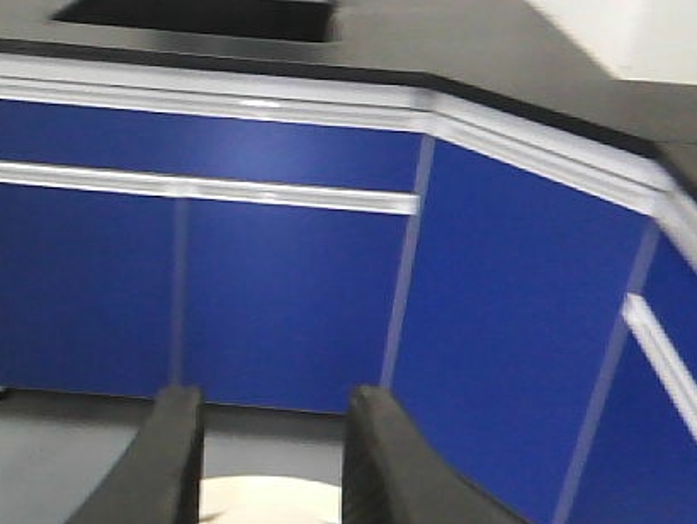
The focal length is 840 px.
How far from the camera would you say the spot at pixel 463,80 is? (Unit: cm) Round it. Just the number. 127
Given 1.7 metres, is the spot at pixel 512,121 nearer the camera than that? Yes.
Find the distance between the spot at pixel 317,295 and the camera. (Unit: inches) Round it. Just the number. 59
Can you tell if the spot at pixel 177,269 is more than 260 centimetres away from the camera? No.
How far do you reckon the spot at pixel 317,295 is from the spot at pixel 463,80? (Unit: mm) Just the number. 462
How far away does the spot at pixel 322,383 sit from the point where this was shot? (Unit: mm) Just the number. 1596
